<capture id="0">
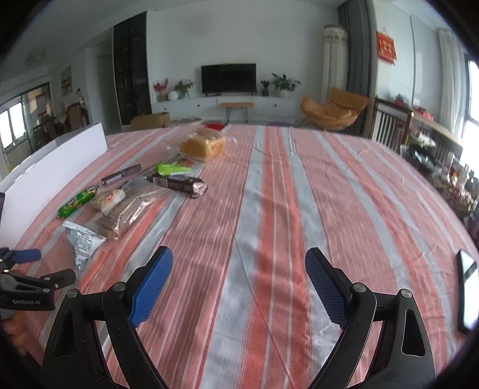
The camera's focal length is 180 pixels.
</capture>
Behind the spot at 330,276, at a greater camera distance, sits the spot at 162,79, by 2.44 m.
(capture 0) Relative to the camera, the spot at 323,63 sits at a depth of 1.97 m.
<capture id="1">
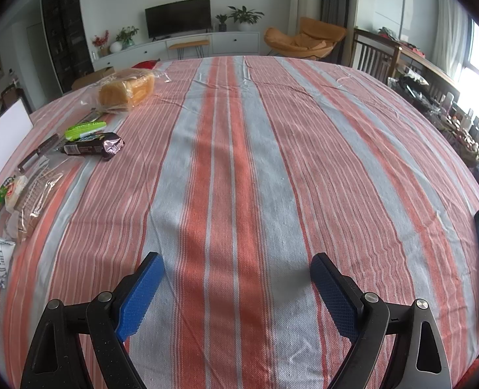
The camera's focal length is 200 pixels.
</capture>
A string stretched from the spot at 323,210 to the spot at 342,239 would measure 0.03 m.
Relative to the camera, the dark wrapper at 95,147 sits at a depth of 0.18 m.
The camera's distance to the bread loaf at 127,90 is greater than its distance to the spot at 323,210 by 0.08 m.
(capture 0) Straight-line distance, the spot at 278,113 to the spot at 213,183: 2.66 m.
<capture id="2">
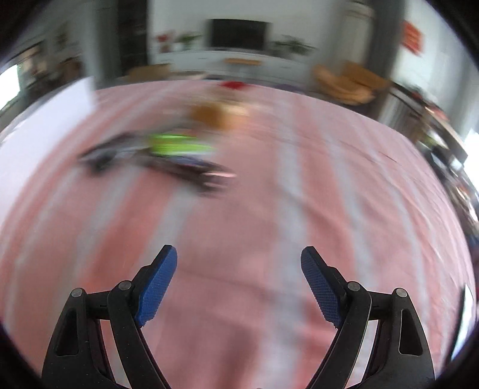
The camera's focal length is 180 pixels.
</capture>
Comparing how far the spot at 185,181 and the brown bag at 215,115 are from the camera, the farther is the brown bag at 215,115.
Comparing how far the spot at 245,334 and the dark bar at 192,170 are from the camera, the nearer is the spot at 245,334.
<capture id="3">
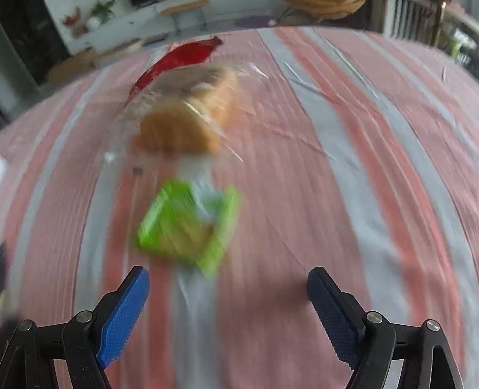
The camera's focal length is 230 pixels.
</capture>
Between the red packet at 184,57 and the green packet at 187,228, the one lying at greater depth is the red packet.
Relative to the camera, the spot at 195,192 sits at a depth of 0.14 m.
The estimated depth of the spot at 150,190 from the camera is 0.16 m.
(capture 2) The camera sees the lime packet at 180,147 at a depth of 0.19 m.
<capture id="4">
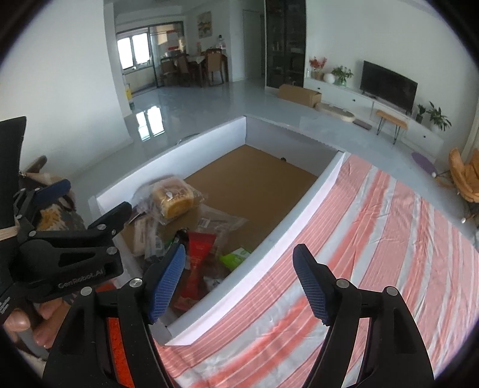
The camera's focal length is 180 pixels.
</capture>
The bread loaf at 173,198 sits 0.31 m from the camera.
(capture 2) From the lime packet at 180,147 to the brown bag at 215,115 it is 0.07 m.
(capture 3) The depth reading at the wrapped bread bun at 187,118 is 0.14 m.
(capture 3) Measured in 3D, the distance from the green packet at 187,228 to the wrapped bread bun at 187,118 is 0.07 m.
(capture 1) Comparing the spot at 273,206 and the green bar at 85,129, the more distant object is the green bar at 85,129.
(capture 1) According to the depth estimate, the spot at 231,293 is 0.11 m from the camera.
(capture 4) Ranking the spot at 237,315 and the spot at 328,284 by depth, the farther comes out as the spot at 237,315.
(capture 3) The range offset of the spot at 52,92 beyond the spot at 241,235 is 1.70 m.
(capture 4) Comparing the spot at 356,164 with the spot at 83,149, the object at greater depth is the spot at 83,149.
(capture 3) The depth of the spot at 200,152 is 0.16 m.
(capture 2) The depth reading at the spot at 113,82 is 2.31 m.
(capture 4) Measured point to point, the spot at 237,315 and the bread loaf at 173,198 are 0.22 m apart.
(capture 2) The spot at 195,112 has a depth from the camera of 0.23 m.
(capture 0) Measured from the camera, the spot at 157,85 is 2.54 m away.
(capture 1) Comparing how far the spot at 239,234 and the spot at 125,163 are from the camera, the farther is the spot at 125,163.
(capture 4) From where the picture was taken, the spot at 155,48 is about 3.24 m away.
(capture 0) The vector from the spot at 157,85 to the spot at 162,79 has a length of 0.15 m.
